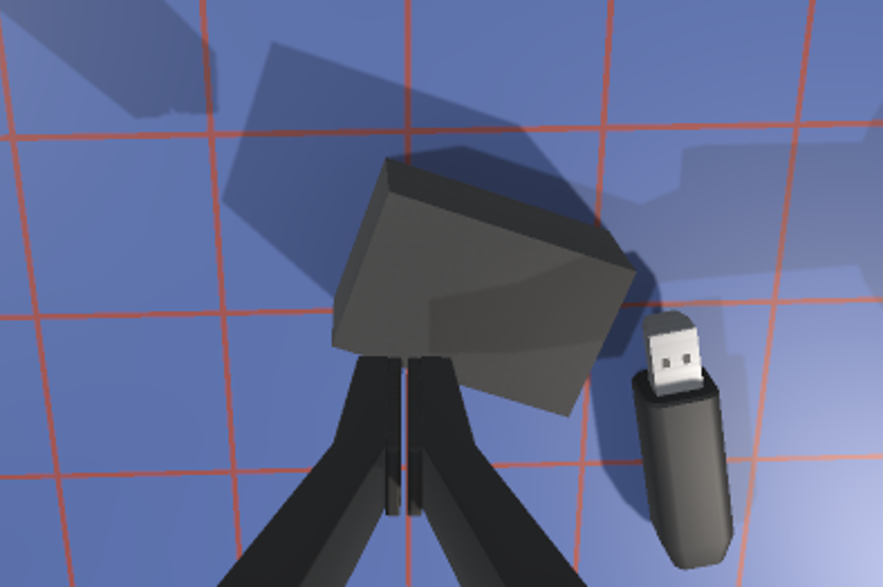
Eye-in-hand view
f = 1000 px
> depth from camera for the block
0.155 metres
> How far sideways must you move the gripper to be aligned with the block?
0.012 metres right
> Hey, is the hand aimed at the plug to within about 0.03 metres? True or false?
false
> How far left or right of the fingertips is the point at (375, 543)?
0.005 metres left
